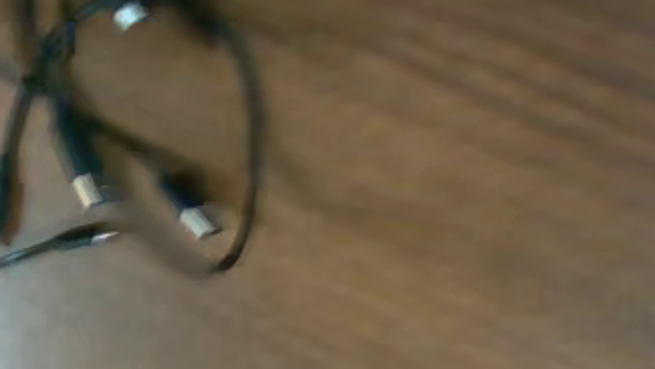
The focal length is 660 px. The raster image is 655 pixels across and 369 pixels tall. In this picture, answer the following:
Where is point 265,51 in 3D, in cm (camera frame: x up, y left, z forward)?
(5.1, 2.5, 26.0)

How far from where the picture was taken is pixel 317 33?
0.847ft

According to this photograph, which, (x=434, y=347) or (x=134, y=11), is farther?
(x=134, y=11)

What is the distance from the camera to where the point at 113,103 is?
26.5 cm

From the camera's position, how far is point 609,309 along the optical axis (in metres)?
0.24

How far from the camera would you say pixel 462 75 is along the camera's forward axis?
25.1 centimetres

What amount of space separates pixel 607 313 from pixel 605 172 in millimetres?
48

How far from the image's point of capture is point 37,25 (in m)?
0.27

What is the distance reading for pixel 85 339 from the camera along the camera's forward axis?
0.850ft

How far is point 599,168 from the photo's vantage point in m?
0.24

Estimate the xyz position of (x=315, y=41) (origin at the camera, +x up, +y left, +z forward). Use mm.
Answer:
(54, 6, 258)

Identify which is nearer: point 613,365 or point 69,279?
point 613,365

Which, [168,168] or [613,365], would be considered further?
[168,168]

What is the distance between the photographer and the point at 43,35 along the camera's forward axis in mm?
271

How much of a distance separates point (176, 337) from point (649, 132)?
183 mm

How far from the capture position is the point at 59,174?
0.27 meters

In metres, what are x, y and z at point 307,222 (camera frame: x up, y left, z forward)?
(-0.015, 0.008, 0.253)

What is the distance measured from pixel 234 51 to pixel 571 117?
123 mm

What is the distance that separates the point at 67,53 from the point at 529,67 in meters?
0.18

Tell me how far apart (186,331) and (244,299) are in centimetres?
2.8

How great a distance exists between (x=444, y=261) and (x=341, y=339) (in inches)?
1.86
